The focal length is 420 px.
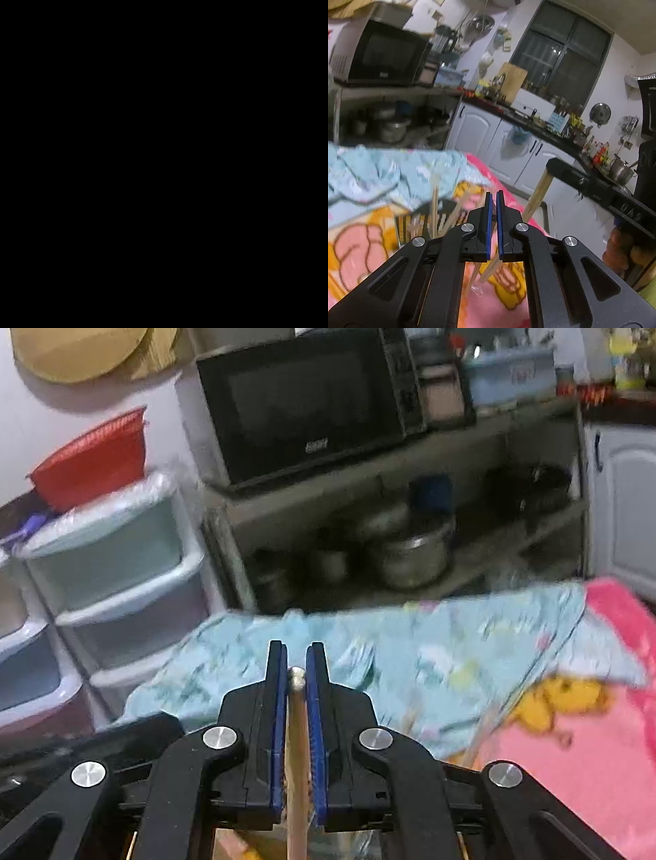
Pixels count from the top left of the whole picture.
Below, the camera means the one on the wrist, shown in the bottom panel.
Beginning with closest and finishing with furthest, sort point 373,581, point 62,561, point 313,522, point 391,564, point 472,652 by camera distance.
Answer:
point 472,652 → point 62,561 → point 391,564 → point 373,581 → point 313,522

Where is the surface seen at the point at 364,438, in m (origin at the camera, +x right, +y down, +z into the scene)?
(0.077, -0.312, 0.809)

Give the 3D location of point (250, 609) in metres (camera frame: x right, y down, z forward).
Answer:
(-0.148, 0.030, 0.807)

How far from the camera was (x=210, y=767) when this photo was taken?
73 millimetres

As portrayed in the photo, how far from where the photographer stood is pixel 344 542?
1105 millimetres

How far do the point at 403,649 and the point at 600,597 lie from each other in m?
0.345

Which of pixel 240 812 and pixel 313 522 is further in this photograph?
pixel 313 522

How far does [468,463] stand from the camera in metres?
1.404

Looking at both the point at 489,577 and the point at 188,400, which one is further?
the point at 489,577

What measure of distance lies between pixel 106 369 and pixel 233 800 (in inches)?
41.89

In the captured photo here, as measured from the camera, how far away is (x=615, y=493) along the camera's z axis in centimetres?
112.5

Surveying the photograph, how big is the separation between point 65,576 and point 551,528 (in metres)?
1.296

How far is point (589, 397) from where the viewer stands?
103.4 centimetres

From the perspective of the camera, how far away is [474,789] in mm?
70

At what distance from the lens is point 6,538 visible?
63.7 cm

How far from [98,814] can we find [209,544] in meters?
0.840

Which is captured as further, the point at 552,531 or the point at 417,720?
the point at 552,531

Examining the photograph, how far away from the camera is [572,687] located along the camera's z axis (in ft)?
1.477

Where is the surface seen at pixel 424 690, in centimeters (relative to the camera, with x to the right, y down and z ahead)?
(12.0, 12.0, 50.4)

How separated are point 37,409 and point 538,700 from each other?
1194 mm

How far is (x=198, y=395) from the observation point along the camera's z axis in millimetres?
700

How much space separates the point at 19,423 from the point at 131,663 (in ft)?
2.219

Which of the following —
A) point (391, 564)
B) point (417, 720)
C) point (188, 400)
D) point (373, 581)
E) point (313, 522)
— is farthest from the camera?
point (313, 522)
